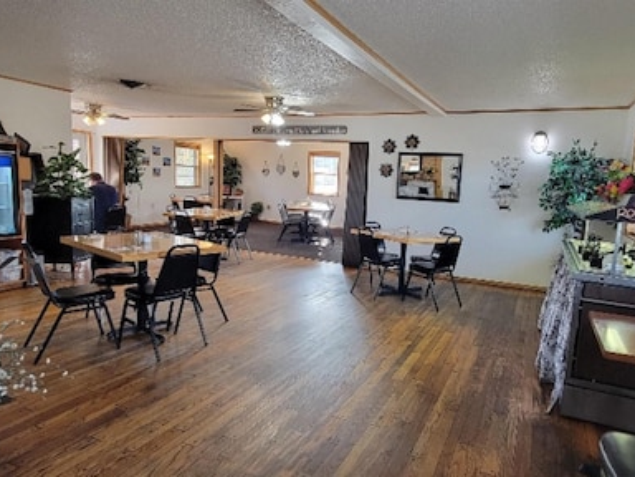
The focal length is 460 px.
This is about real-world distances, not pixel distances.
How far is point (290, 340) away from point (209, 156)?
29.5 ft

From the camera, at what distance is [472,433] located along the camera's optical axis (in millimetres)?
2541

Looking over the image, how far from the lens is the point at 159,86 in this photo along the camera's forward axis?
18.2 ft

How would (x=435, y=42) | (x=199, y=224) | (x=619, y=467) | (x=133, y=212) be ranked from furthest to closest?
(x=133, y=212)
(x=199, y=224)
(x=435, y=42)
(x=619, y=467)

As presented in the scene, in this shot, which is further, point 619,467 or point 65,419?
point 65,419

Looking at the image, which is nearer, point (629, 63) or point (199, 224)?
point (629, 63)

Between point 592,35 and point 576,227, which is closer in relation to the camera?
point 592,35

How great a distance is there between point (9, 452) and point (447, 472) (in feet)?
6.97

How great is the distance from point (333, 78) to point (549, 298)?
9.47ft

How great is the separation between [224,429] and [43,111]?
197 inches

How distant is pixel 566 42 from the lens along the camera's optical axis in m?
2.99

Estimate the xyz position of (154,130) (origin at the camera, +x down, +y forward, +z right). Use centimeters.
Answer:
(-201, 884, -299)

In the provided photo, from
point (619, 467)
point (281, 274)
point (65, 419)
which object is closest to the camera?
point (619, 467)

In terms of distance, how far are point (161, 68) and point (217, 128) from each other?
3625 millimetres

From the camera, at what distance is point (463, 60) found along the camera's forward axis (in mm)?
3578

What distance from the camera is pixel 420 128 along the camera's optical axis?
254 inches

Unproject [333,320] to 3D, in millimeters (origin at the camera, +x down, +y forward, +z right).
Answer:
(795, 4489, 166)

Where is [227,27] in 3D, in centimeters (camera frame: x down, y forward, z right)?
(-140, 312, -59)

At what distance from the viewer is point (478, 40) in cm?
304

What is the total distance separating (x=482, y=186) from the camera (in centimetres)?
613

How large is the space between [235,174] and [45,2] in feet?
31.8

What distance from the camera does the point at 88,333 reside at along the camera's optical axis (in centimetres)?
402

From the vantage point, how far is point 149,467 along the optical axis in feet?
7.35
